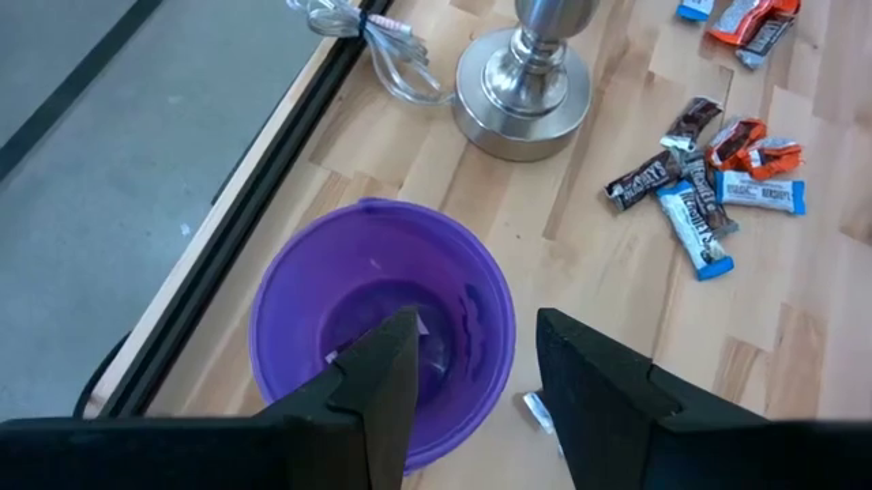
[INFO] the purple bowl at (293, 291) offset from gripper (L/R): Left 10.3 cm.
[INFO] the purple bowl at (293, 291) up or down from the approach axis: Down.
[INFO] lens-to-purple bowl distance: 27.9 cm.
